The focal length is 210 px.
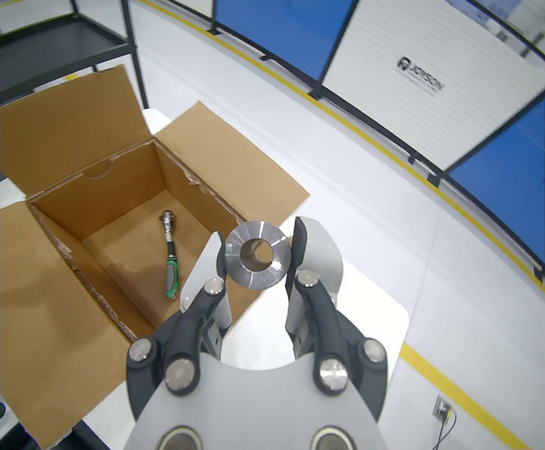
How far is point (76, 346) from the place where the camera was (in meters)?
0.214

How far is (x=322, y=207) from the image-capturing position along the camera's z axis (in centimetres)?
148.4

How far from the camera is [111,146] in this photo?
34.7cm

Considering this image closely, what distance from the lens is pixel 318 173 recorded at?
163.8 centimetres

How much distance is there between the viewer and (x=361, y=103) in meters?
1.978

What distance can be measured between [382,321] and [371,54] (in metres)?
2.177

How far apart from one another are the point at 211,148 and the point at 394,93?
212.4cm

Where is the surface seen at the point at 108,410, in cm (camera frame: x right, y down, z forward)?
(-26.3, 30.5, 31.7)

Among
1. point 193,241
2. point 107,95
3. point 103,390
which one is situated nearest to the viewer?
point 103,390

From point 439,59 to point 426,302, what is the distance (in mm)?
1802

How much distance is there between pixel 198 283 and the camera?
0.092 meters

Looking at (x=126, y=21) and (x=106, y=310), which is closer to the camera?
(x=106, y=310)

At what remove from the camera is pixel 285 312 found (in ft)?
1.484

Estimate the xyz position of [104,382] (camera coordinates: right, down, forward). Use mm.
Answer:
(-174, 167, 207)

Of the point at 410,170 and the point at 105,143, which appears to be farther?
the point at 410,170

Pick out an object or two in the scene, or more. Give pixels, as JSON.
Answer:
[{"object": "steel ring", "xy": [258, 255]}]

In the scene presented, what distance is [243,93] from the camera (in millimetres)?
1914

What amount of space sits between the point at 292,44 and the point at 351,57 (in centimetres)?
65.3
